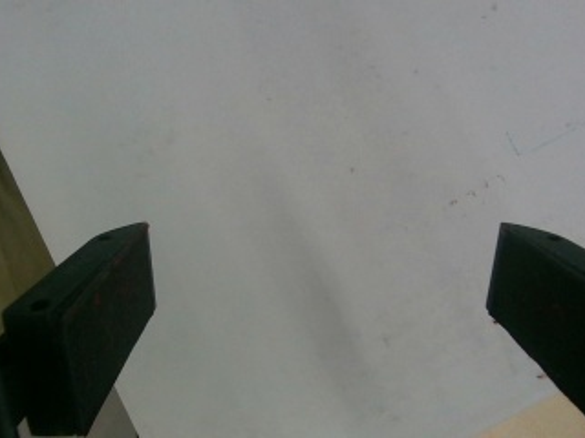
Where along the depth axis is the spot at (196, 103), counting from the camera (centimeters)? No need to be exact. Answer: 21
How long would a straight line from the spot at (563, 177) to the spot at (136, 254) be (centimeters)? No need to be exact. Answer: 23
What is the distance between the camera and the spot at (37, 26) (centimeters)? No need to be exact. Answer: 21
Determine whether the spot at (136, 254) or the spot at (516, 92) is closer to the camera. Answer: spot at (136, 254)
